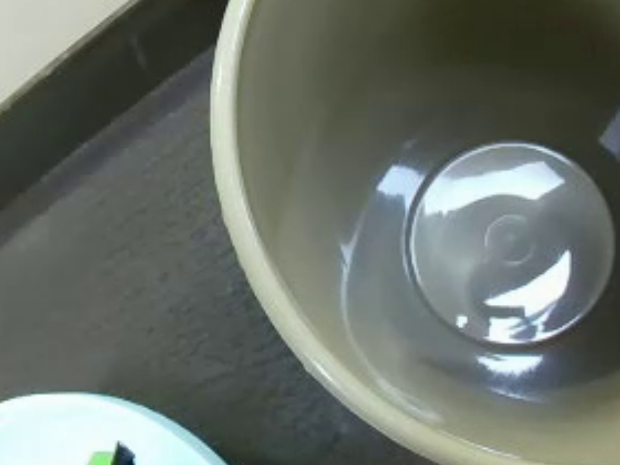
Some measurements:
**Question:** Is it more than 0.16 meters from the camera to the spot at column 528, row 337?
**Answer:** Yes

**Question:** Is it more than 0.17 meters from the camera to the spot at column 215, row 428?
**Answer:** Yes

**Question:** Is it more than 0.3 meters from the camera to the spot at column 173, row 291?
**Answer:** No

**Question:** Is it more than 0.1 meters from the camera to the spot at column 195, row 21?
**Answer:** Yes

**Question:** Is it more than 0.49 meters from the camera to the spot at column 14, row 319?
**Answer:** No

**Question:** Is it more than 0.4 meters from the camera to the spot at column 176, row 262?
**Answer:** No

